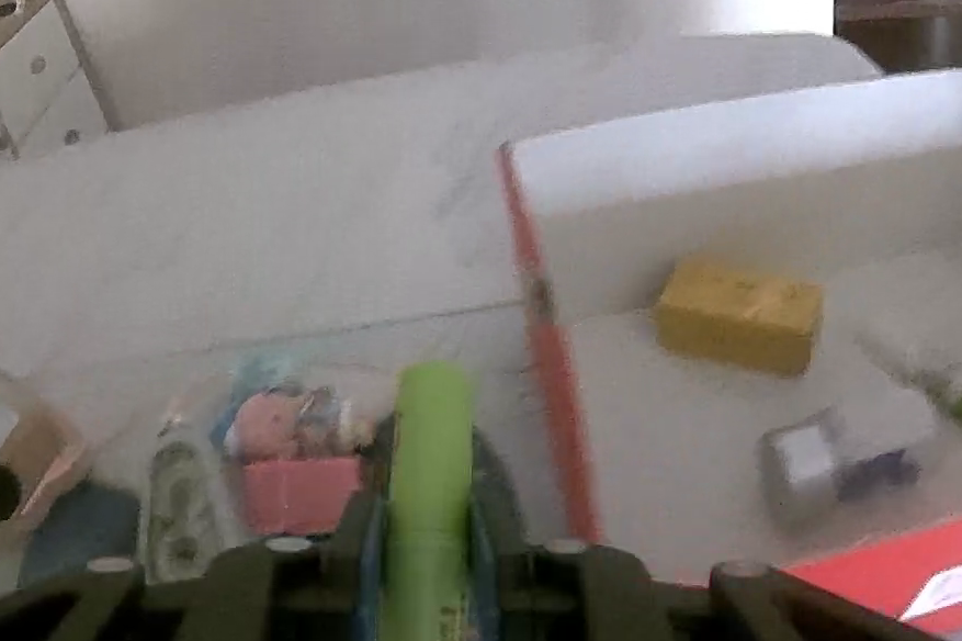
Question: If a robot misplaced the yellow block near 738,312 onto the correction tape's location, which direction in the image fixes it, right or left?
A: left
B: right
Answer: B: right

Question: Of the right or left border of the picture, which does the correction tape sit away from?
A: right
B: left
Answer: A: right

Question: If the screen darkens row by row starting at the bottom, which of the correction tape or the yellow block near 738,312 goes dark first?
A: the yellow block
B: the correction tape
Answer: B: the correction tape

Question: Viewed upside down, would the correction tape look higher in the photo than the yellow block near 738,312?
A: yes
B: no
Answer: A: yes

